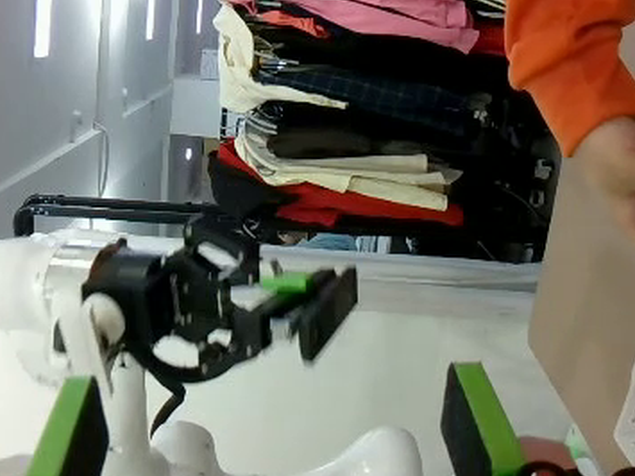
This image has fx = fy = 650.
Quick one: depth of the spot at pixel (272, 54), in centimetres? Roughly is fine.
178
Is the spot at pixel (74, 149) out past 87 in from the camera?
Yes.
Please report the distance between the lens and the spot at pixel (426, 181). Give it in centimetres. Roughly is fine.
201
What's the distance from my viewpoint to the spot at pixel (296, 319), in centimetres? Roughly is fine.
49
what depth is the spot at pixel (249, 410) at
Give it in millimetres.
2088
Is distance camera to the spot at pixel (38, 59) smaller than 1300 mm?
No.
